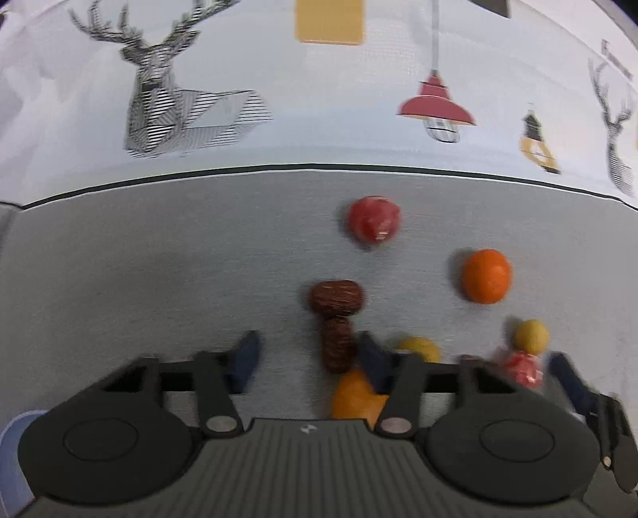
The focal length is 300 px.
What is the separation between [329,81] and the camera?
0.708 feet

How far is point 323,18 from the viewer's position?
188 millimetres

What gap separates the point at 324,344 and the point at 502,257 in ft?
0.427

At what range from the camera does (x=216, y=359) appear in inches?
3.73

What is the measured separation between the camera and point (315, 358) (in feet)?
0.534

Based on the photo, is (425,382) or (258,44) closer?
(425,382)

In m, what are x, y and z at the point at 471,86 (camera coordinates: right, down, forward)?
(0.157, -0.177, 0.222)

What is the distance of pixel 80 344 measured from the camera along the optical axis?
0.147 meters

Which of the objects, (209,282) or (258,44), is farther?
(258,44)

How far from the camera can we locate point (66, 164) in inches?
7.38

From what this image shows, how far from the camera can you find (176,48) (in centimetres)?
18.7

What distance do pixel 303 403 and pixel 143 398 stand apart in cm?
10.7

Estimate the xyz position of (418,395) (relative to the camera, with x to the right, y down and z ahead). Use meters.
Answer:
(0.029, 0.035, 0.072)

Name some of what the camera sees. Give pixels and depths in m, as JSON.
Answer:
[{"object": "orange", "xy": [356, 398], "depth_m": 0.140}, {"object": "dark red date", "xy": [338, 347], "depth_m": 0.158}]

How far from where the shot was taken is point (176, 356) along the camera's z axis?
155 millimetres

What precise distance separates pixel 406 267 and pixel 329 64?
180 millimetres

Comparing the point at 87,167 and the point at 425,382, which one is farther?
the point at 87,167

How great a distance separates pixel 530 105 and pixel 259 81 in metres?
0.294
